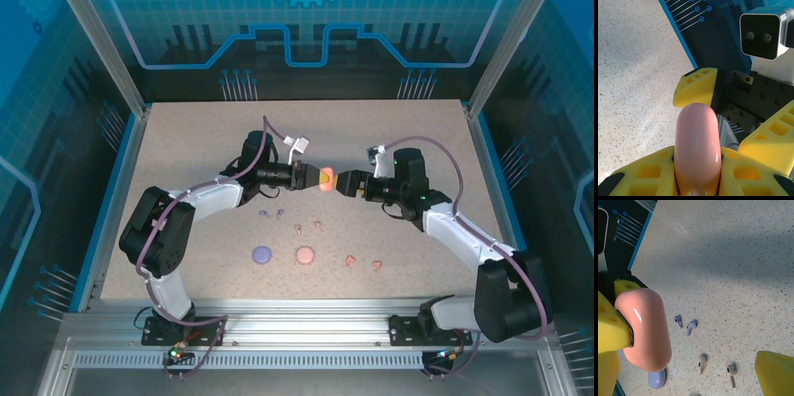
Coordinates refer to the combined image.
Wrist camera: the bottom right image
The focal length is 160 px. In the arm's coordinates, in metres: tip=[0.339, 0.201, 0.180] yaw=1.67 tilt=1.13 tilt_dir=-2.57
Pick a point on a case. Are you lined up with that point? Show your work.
Case: at (645, 330)
Where the gripper would land if it went straight down: (780, 370)
Error right in the picture: about -0.016 m
Error up in the picture: about 0.017 m
Picture right, in the arm's axes = (cos(yaw), sin(yaw)) = (cos(1.67), sin(1.67)) = (-0.099, 0.995)
Picture up, in the arm's axes = (-sin(yaw), cos(yaw)) = (-0.995, -0.099)
Move = error right * picture right + error up * picture up = -0.016 * (-0.099, 0.995) + 0.017 * (-0.995, -0.099) = (-0.015, -0.018) m
Goal = tip + move = (0.339, 0.201) + (-0.015, -0.018) = (0.324, 0.183) m
Distance to move = sqrt((-0.015)^2 + (-0.018)^2) = 0.023 m
Lined up (within 0.02 m)? 0.023 >= 0.02, so no
